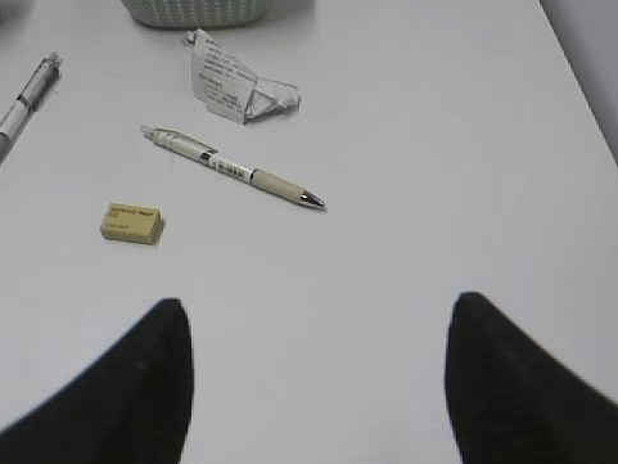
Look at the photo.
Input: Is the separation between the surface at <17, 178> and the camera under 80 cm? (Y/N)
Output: Y
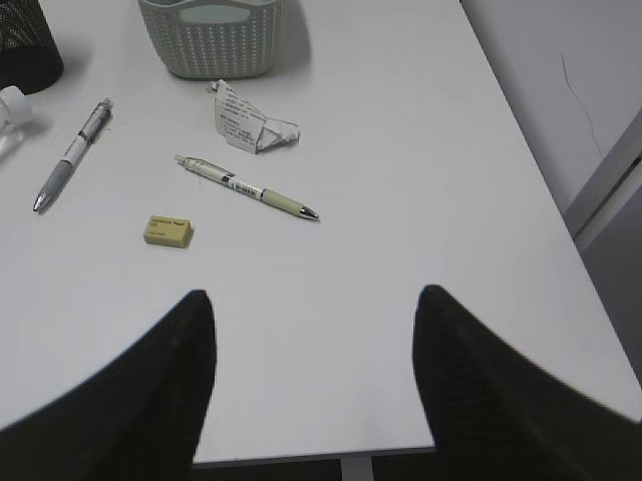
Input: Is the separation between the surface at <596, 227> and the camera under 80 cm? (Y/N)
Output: Y
